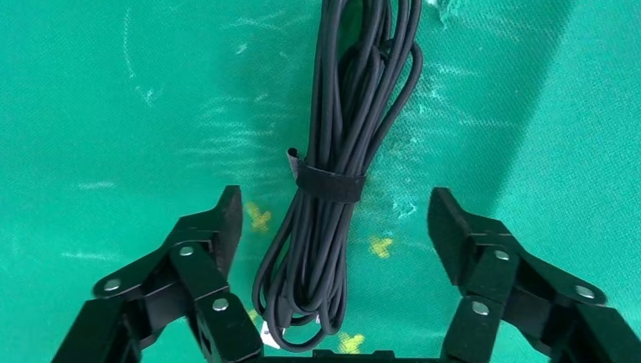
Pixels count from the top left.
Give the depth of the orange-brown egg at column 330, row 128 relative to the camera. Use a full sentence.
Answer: I'd need a view that shows the orange-brown egg, and this one doesn't.
